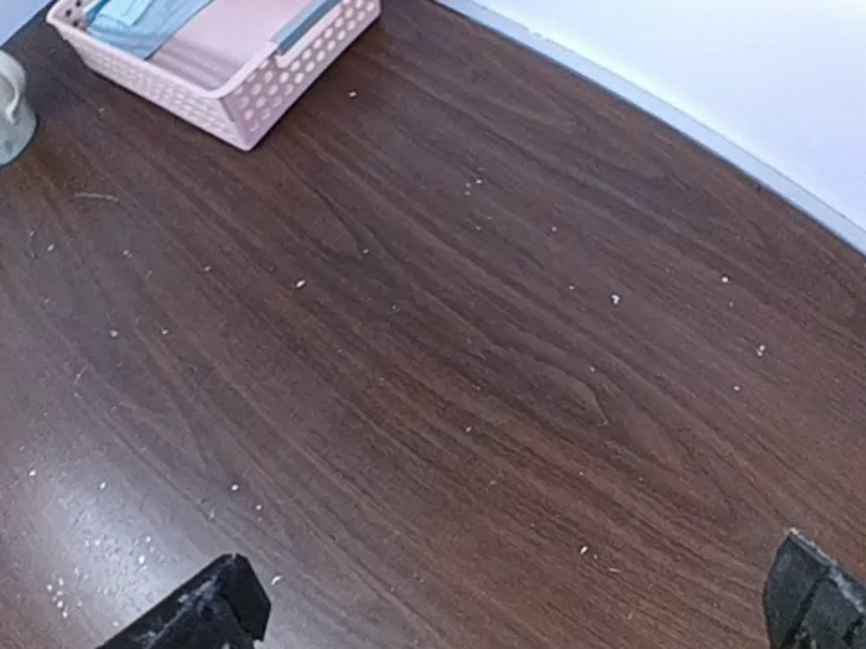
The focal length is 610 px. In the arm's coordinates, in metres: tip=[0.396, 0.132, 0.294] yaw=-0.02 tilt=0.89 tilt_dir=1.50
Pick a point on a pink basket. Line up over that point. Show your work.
Pink basket: at (251, 70)
Spot straight below the gripper: (495, 571)
Error right in the picture ≈ -0.177 m
Error up in the picture ≈ 0.322 m
Picture right, in the arm's axes = (cos(yaw), sin(yaw)) = (cos(-0.02), sin(-0.02)) = (1.000, -0.020)
Picture up, in the arm's axes = (-sin(yaw), cos(yaw)) = (0.020, 1.000)
Move = error right × picture right + error up × picture up = -0.177 × (1.000, -0.020) + 0.322 × (0.020, 1.000) = (-0.171, 0.326) m
Goal = tip + move = (0.396, 0.132) + (-0.171, 0.326) = (0.225, 0.458) m
Length of the move = √((-0.171)² + 0.326²) = 0.368 m
Lined up before the move (within 0.02 m)? 0.368 ≥ 0.02, so no
